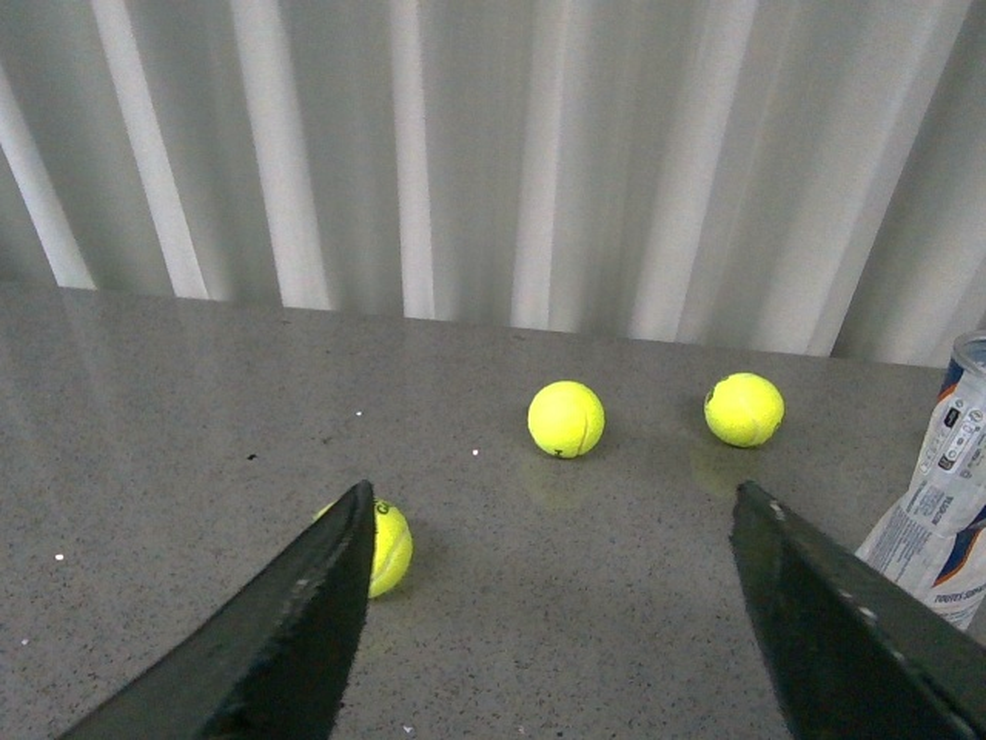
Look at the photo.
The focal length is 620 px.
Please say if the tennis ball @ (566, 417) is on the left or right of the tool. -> I'm going with right.
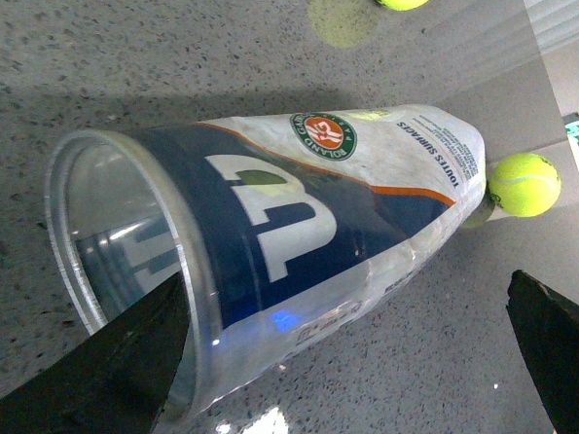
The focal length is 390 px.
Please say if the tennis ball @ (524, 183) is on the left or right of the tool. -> I'm going with right.
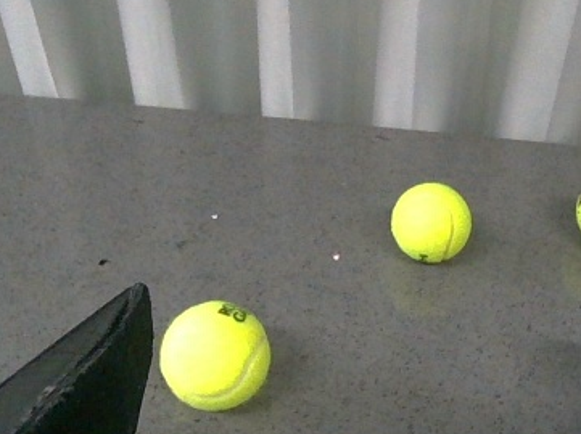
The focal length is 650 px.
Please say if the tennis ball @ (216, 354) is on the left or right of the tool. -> I'm going with left.
